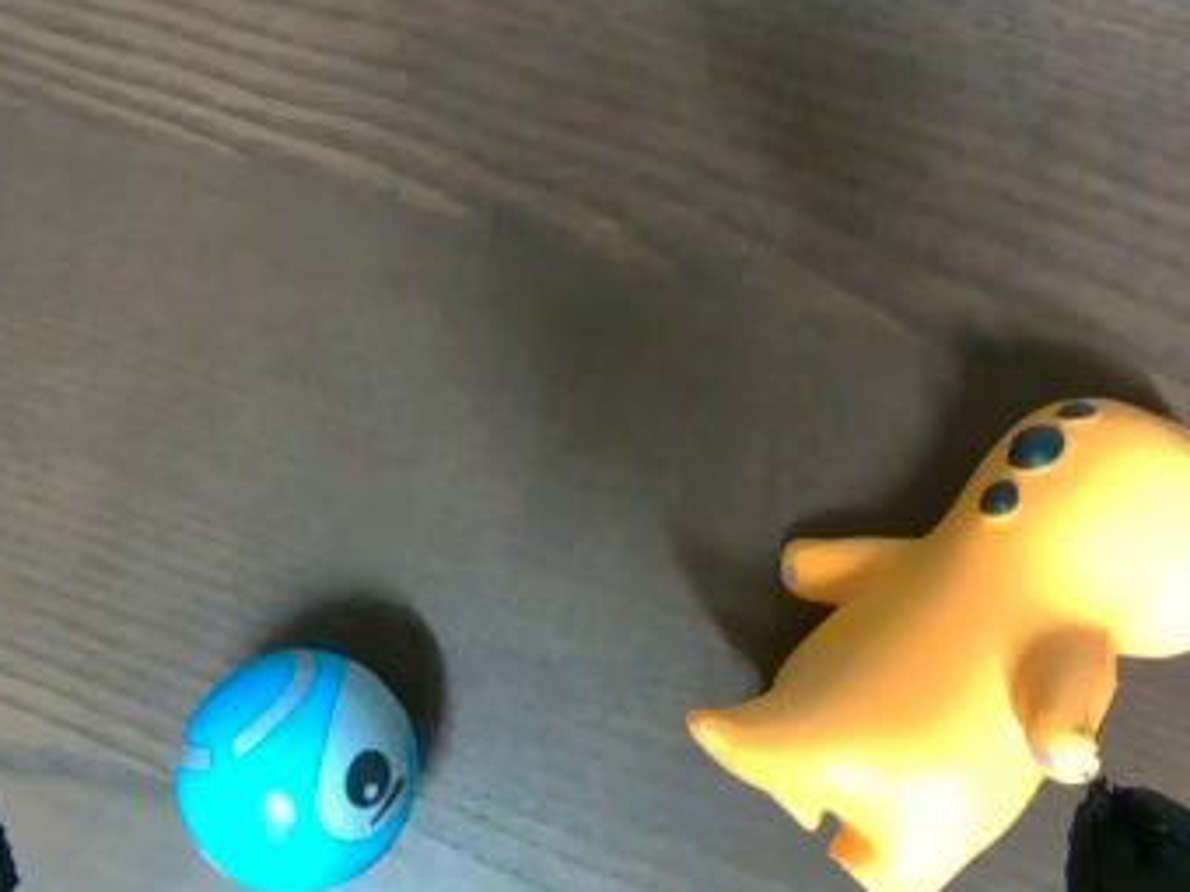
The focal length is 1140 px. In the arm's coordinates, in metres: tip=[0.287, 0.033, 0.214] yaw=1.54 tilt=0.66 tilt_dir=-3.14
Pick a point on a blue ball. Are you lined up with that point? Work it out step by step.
Blue ball: pixel (295, 771)
Spot straight below the gripper: (539, 733)
Gap right in the image ~ -0.055 m
Gap up in the image ~ -0.007 m
Image right, in the arm's axes = (cos(yaw), sin(yaw)) = (cos(1.54), sin(1.54)) = (0.031, 1.000)
Image up, in the arm's axes = (-sin(yaw), cos(yaw)) = (-1.000, 0.031)
Move = gap right * image right + gap up * image up = -0.055 * (0.031, 1.000) + (-0.007) * (-1.000, 0.031) = (0.005, -0.055) m
Goal = tip + move = (0.287, 0.033) + (0.005, -0.055) = (0.292, -0.022) m
Length of the move = sqrt(0.005**2 + (-0.055)**2) = 0.055 m
Lined up (within 0.02 m)? 0.055 >= 0.02, so no
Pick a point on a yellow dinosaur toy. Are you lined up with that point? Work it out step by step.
Yellow dinosaur toy: pixel (932, 704)
Spot straight below the gripper: (539, 733)
Gap right in the image ~ 0.090 m
Gap up in the image ~ 0.010 m
Image right, in the arm's axes = (cos(yaw), sin(yaw)) = (cos(1.54), sin(1.54)) = (0.031, 1.000)
Image up, in the arm's axes = (-sin(yaw), cos(yaw)) = (-1.000, 0.031)
Move = gap right * image right + gap up * image up = 0.090 * (0.031, 1.000) + 0.010 * (-1.000, 0.031) = (-0.007, 0.090) m
Goal = tip + move = (0.287, 0.033) + (-0.007, 0.090) = (0.280, 0.123) m
Length of the move = sqrt((-0.007)**2 + 0.090**2) = 0.090 m
Lined up (within 0.02 m)? 0.090 >= 0.02, so no
